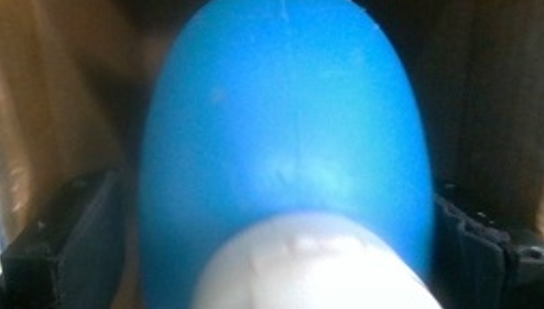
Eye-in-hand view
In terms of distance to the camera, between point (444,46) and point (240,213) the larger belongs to point (444,46).
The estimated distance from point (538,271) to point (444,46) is seven centimetres.
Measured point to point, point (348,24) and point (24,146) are six centimetres apart.
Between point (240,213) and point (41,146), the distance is four centimetres.
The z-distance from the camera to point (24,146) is seven centimetres.
